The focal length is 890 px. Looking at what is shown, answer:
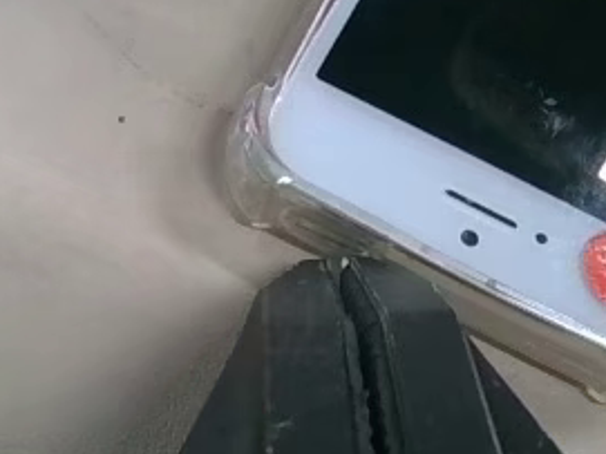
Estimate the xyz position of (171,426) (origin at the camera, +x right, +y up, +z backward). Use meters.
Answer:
(-0.014, -0.021, -0.090)

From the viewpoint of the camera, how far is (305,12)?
118mm

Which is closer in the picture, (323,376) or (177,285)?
(323,376)

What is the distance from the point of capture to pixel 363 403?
0.244 feet

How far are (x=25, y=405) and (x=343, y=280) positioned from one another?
0.036 meters

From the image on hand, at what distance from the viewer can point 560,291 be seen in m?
0.101

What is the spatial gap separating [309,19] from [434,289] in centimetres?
4.1

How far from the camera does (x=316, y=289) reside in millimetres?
95

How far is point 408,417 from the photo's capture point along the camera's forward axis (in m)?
0.068

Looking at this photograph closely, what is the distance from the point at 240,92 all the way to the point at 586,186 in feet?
0.145

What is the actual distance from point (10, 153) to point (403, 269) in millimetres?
47

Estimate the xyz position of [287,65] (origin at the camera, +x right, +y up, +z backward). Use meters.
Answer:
(-0.002, 0.020, -0.109)

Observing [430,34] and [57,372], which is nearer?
[57,372]

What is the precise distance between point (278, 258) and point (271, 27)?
3.3 centimetres

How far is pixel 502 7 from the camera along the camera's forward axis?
0.119 m

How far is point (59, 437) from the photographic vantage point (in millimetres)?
87

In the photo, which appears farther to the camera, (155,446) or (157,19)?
(157,19)

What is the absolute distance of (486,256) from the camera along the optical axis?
0.331ft

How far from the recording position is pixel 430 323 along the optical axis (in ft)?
0.287

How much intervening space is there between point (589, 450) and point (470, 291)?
23mm

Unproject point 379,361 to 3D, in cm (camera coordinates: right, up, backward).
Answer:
(0.7, -1.2, -8.1)
